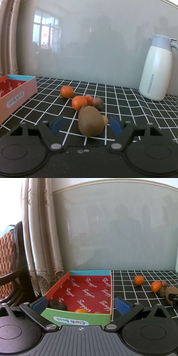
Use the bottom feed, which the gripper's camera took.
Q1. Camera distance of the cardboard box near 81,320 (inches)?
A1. 7.0

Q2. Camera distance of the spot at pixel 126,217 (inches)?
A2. 19.1

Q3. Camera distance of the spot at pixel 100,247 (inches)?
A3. 22.4

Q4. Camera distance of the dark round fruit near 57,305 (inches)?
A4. 9.7

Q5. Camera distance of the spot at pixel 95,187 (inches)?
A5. 18.3

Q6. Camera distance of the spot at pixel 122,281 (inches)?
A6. 16.5

